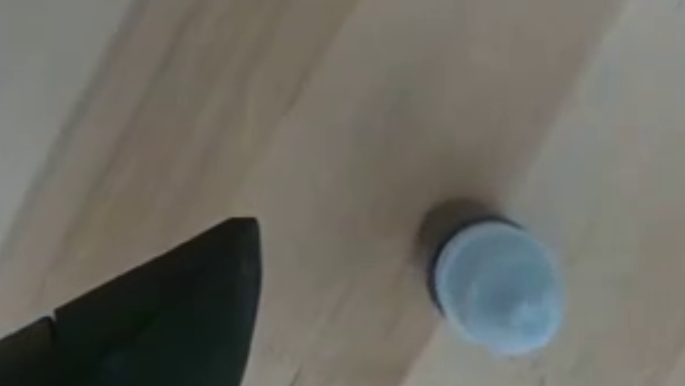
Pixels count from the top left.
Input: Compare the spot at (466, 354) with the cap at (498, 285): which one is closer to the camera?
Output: The cap at (498, 285) sits closer.
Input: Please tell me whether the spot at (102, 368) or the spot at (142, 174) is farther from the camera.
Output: The spot at (142, 174), by depth.
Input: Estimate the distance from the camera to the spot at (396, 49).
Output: I'd estimate 137 mm.
